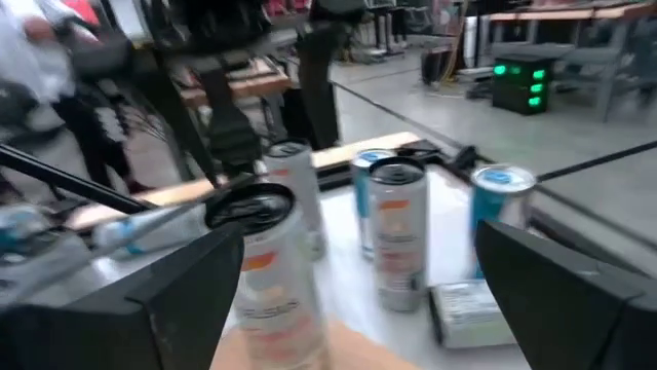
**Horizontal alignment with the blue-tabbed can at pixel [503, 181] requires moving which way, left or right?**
Right for the blue-tabbed can at pixel [503, 181].

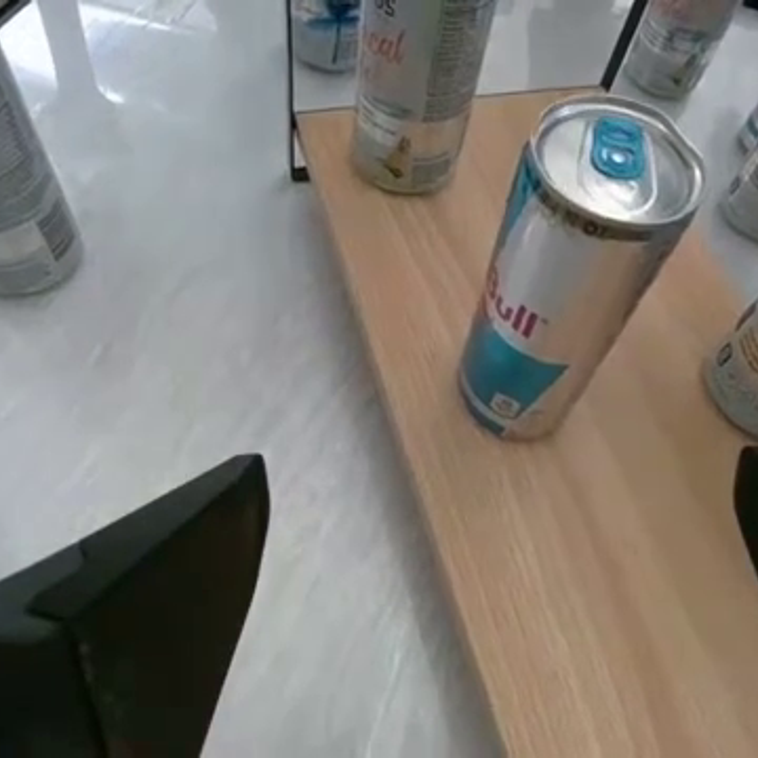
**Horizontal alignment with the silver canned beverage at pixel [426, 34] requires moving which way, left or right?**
Left for the silver canned beverage at pixel [426, 34].

